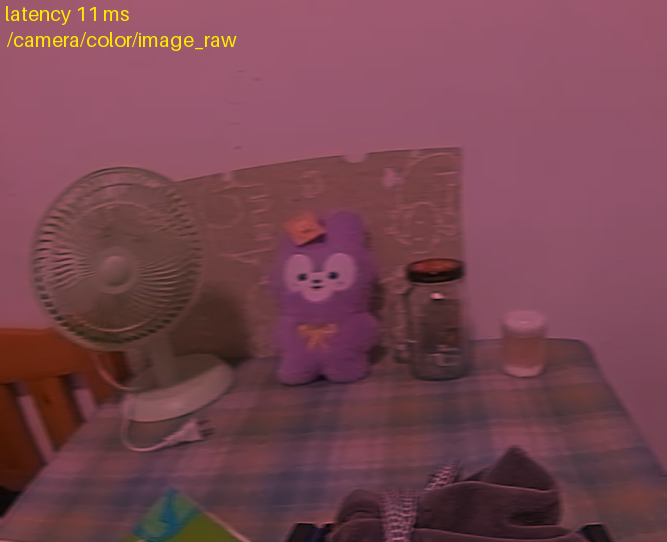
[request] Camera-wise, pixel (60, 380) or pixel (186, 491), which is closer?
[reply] Weighing pixel (60, 380) against pixel (186, 491) for camera distance, the nearer is pixel (186, 491).
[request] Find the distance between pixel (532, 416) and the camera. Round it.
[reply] The depth at pixel (532, 416) is 0.51m.
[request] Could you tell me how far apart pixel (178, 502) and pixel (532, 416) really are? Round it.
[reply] The segment joining pixel (178, 502) and pixel (532, 416) has a length of 0.46m.
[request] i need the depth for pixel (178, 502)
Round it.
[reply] From where the picture was taken, pixel (178, 502) is about 0.14m away.
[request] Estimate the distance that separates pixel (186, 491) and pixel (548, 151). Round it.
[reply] The segment joining pixel (186, 491) and pixel (548, 151) has a length of 0.60m.
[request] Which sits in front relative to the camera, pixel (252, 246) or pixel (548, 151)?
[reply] Looking at pixel (252, 246) and pixel (548, 151), the camera sits closer to pixel (548, 151).
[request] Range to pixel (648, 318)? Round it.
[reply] The z-distance from the camera to pixel (648, 318) is 0.67m.
